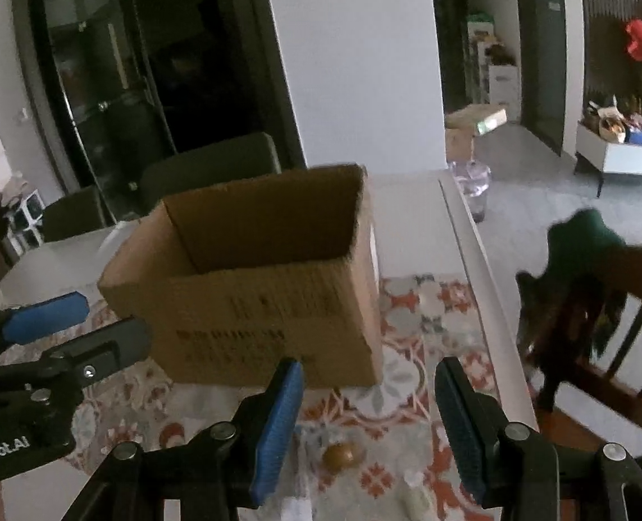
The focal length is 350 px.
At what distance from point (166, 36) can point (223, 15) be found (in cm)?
29.6

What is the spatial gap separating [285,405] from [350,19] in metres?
1.347

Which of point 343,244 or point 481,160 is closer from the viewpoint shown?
point 343,244

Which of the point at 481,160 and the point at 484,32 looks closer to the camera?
the point at 481,160

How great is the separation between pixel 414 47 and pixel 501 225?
3.353ft

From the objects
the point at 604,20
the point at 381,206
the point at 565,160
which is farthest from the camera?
the point at 565,160

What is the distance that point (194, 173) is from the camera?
0.746 m

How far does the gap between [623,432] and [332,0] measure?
71.03 inches

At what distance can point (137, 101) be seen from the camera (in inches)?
57.51

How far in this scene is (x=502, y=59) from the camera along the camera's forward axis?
8.964ft

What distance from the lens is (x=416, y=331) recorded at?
335 mm

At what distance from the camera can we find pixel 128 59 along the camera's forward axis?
4.321ft

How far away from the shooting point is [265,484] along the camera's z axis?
70mm

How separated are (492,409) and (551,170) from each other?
2.572 meters

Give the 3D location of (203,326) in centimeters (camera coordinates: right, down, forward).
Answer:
(-9.5, 5.2, 26.4)

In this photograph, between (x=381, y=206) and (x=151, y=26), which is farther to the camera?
(x=151, y=26)

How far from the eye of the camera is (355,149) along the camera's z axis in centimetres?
138.7

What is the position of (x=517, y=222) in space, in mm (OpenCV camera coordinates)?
(1030, -212, 1619)

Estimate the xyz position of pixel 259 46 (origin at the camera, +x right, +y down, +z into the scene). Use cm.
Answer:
(-29.4, -91.8, 127.8)

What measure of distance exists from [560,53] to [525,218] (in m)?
1.586

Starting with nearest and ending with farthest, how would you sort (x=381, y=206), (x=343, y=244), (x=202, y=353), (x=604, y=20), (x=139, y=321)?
(x=139, y=321)
(x=202, y=353)
(x=343, y=244)
(x=381, y=206)
(x=604, y=20)

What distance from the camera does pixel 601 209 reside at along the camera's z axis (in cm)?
153.5

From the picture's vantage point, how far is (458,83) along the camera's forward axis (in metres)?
3.380
